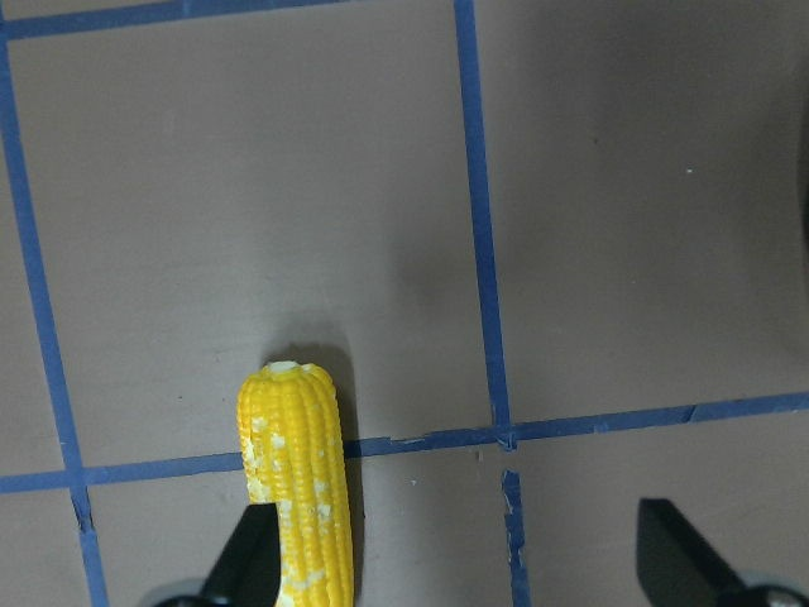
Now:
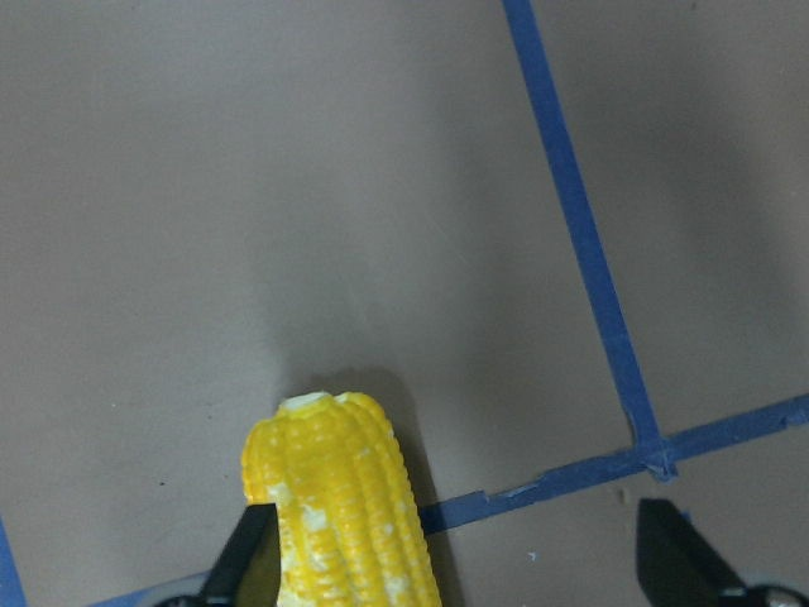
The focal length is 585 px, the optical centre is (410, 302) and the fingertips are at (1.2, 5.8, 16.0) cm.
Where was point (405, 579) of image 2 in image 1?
[326, 483]
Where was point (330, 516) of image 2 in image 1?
[287, 441]
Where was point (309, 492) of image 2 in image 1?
[277, 425]
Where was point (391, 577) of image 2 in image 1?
[318, 481]
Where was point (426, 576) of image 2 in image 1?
[340, 483]
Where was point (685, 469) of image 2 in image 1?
[522, 446]
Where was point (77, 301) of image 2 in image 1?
[137, 267]
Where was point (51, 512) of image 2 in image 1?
[103, 401]
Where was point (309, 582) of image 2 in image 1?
[269, 476]
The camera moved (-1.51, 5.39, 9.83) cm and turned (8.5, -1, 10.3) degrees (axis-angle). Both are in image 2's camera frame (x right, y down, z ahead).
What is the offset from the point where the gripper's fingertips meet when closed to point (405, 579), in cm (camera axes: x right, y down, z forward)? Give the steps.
Match in image 1: (326, 483)
Lens distortion: small
With the camera's turn undone = (326, 483) rotated by (-8.5, 1, -10.3) degrees = (375, 595)
Shift in x = 375 - 405 = -30 px
Pixels from centre = 375 - 410 = -35 px
Depth = (focal length * move right - pixels from centre * move ahead) / shift = (585 * (-1.51) - (-35) * 9.83) / (-30) = (-883.35 - (-344.05)) / (-30) = -539.3 / (-30) = 18.0 cm
Right of the camera = (x - centre x) * depth / focal length = (405 - 410) * 18.0 / 585 = -0.2 cm
Down from the camera = (y - centre y) * depth / focal length = (579 - 302) * 18.0 / 585 = 8.5 cm
From the fingertips = (right, down, depth) - fingertips = (-0.2, 8.5, 18.0) - (1.2, 5.8, 16.0) = (-1.4, 2.7, 2.0) cm
Between the fingers? no
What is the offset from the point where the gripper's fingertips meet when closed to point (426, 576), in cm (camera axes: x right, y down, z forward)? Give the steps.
Match in image 1: (340, 483)
Lens distortion: small
With the camera's turn undone = (340, 483) rotated by (-8.5, 1, -10.3) degrees = (390, 592)
Shift in x = 390 - 426 = -36 px
Pixels from centre = 390 - 410 = -20 px
Depth = (focal length * move right - pixels from centre * move ahead) / shift = (585 * (-1.51) - (-20) * 9.83) / (-36) = (-883.35 - (-196.6)) / (-36) = -686.75 / (-36) = 19.1 cm
Right of the camera = (x - centre x) * depth / focal length = (426 - 410) * 19.1 / 585 = 0.5 cm
Down from the camera = (y - centre y) * depth / focal length = (576 - 302) * 19.1 / 585 = 8.9 cm
From the fingertips = (right, down, depth) - fingertips = (0.5, 8.9, 19.1) - (1.2, 5.8, 16.0) = (-0.7, 3.1, 3.1) cm
Between the fingers? no
